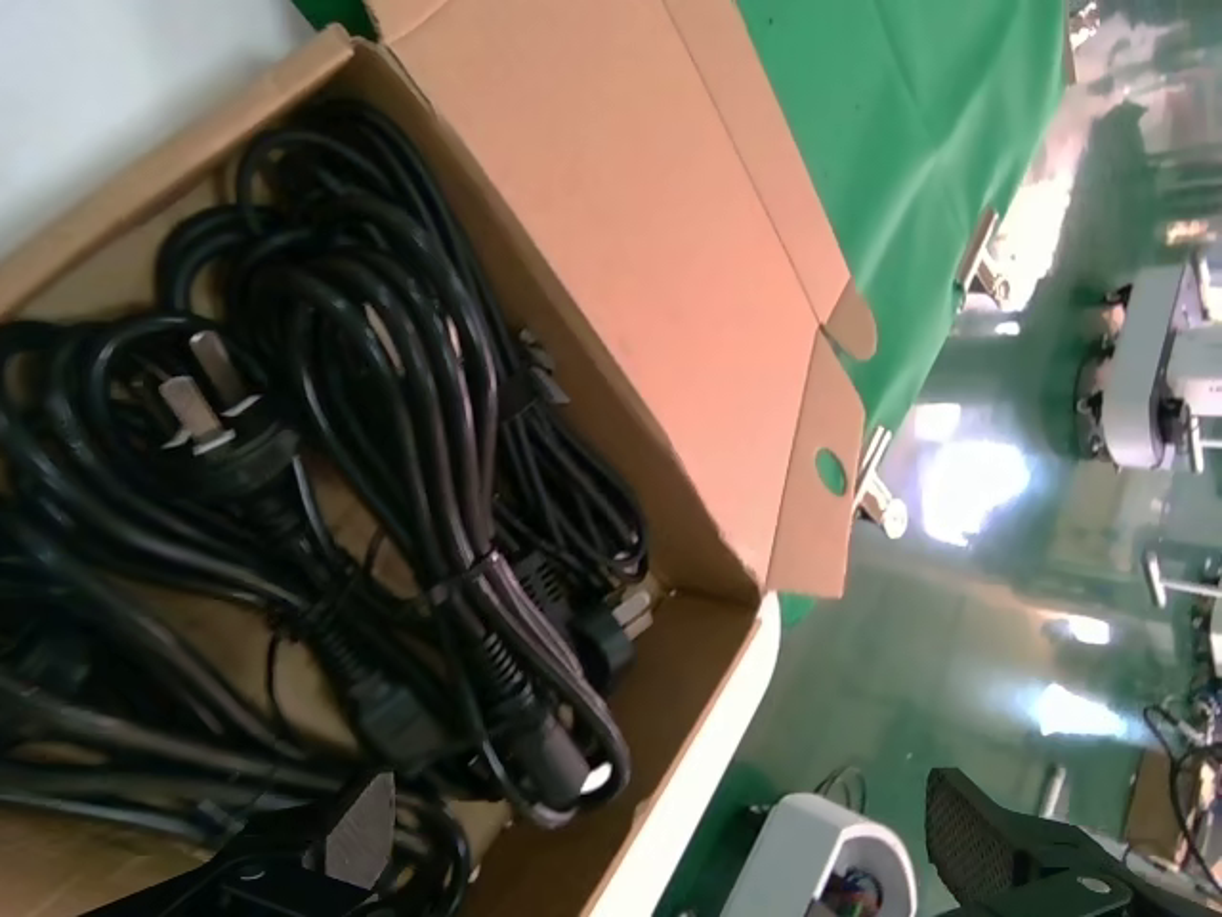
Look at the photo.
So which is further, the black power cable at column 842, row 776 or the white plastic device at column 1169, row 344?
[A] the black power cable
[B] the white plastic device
[B] the white plastic device
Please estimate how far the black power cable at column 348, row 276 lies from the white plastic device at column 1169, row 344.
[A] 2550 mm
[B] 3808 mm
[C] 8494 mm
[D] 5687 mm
[B] 3808 mm
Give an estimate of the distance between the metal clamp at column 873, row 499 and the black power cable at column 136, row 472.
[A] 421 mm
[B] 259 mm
[A] 421 mm
